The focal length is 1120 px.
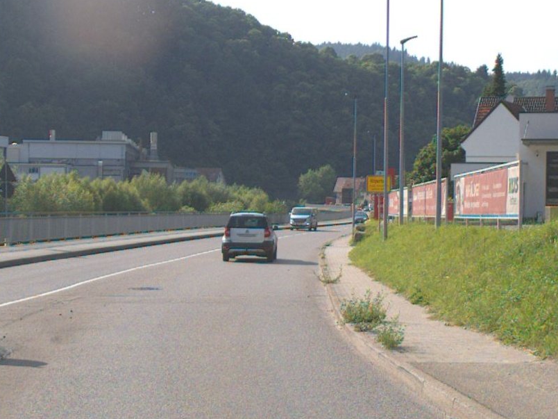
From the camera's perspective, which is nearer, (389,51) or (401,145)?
(389,51)

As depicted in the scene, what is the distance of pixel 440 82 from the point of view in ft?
93.3

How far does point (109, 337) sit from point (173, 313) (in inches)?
144

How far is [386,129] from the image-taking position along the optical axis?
3508 cm

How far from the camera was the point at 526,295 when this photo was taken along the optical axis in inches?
559

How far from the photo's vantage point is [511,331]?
13.0 m

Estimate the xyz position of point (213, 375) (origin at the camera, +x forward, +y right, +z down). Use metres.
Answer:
(11.21, -0.66, 1.58)

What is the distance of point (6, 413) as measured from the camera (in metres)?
9.14

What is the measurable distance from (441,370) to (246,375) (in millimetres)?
2005

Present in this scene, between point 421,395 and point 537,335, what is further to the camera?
point 537,335

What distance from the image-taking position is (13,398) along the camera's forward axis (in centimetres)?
981

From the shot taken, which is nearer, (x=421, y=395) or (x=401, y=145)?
(x=421, y=395)

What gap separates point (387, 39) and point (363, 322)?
70.1 ft

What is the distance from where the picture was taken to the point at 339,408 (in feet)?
29.9

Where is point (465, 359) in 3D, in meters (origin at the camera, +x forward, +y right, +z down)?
(11.35, 1.89, 1.45)

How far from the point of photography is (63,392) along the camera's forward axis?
10.2 m

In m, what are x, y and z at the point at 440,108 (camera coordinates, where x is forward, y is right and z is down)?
(28.59, 4.12, -2.47)

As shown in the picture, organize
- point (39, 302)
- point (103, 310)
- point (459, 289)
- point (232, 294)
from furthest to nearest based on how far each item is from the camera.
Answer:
point (232, 294) > point (39, 302) > point (103, 310) > point (459, 289)

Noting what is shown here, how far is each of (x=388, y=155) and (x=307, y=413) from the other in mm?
26467

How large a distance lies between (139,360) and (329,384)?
2.79 m

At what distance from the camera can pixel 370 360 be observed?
12122 mm

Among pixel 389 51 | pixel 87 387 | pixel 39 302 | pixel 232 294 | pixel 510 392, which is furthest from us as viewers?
pixel 389 51

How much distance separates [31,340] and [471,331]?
572cm
